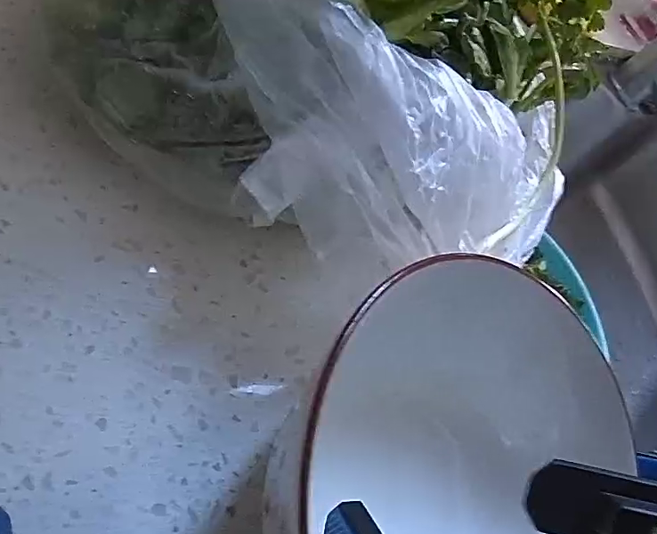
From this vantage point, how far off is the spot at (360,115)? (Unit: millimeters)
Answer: The depth is 194 millimeters.
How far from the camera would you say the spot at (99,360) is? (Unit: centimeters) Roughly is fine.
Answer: The depth is 21 centimeters.
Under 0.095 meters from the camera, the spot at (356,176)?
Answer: no
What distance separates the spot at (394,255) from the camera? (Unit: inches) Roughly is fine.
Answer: Looks like 9 inches.
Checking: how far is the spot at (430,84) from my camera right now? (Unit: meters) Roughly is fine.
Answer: 0.20 meters, roughly.
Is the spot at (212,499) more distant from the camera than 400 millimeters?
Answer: no
